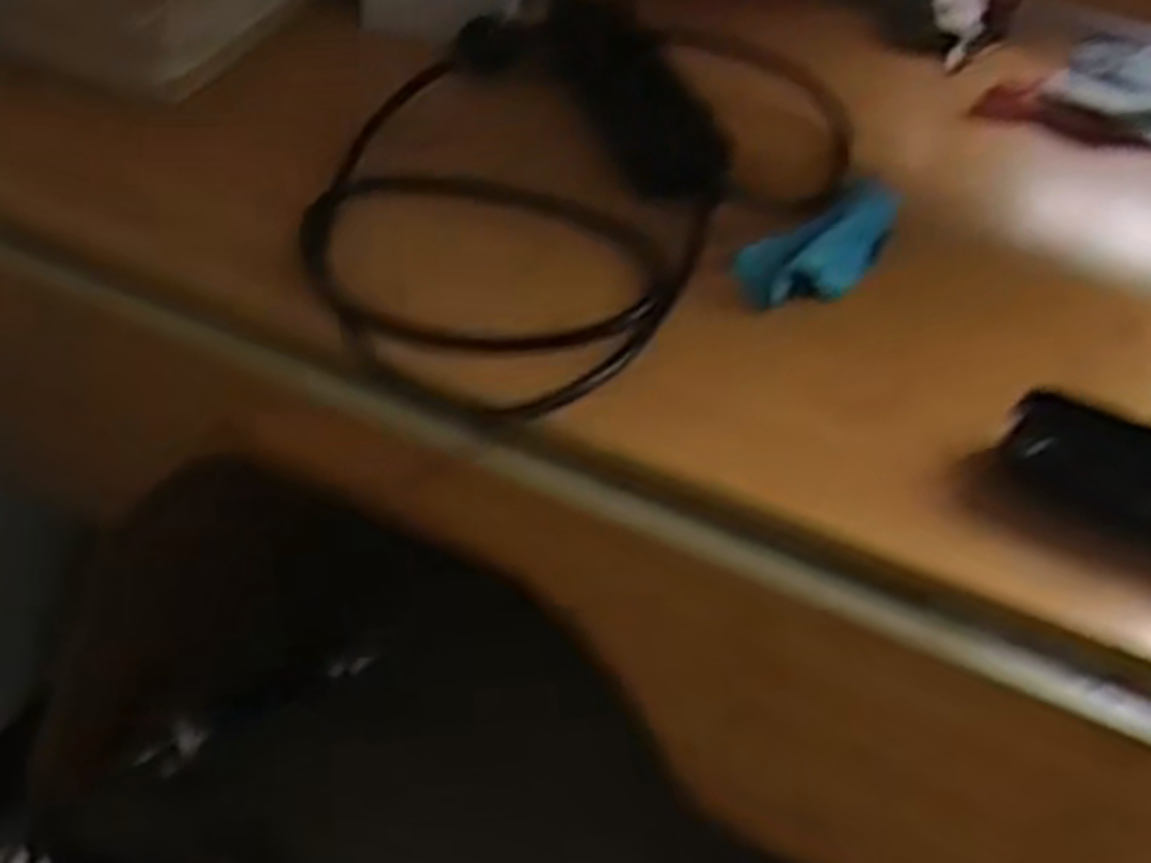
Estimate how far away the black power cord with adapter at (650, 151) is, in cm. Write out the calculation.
Opposite edges: (357, 364), (762, 46)
Physical size ≈ 27.7 cm
Apparent size = sqrt((762 - 357)^2 + (364 - 46)^2) = 515 px
Focal length ≈ 1390 px
Depth = focal length * physical size / apparent size = 1390 * 27.7 / 515 = 74.8 cm
